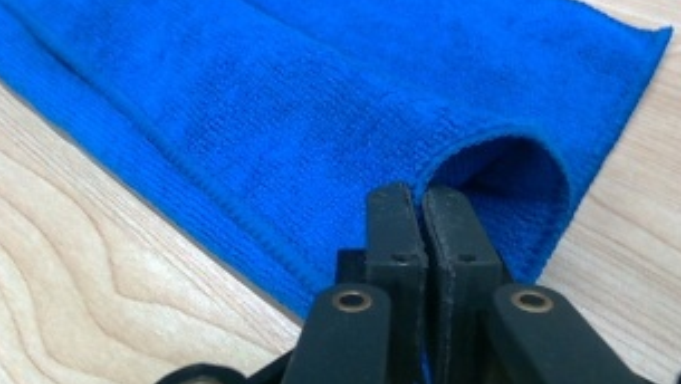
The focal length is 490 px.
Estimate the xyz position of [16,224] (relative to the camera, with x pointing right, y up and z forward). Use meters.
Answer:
(-0.109, -0.011, 0.170)

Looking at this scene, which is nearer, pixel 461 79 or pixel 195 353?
pixel 195 353

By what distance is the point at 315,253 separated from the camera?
0.414 ft

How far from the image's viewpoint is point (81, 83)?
0.622 feet

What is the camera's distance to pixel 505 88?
0.527ft

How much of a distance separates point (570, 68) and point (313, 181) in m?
0.098

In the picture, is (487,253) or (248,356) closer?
(487,253)

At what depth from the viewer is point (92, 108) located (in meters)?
0.183

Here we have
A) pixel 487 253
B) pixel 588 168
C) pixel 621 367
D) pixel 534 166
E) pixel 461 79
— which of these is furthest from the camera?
pixel 461 79

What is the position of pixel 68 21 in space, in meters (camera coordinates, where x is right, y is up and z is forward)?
(-0.109, 0.069, 0.201)

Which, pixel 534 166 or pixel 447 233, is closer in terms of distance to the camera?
pixel 447 233

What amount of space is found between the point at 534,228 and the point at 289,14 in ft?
0.410

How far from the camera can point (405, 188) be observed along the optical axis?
0.101 meters

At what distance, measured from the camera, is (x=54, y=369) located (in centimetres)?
14.4

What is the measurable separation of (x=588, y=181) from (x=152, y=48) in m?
0.159

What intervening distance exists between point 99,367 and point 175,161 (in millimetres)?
65

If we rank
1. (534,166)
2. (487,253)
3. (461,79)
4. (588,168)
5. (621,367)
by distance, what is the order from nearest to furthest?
(621,367) < (487,253) < (534,166) < (588,168) < (461,79)

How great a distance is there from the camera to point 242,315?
0.142 metres

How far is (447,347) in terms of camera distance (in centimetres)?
7.6

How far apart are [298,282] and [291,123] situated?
0.157 ft

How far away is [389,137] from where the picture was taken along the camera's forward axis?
129mm

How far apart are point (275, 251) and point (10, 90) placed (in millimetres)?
145

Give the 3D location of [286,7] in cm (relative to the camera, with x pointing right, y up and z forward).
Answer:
(-2.1, 7.2, 19.1)
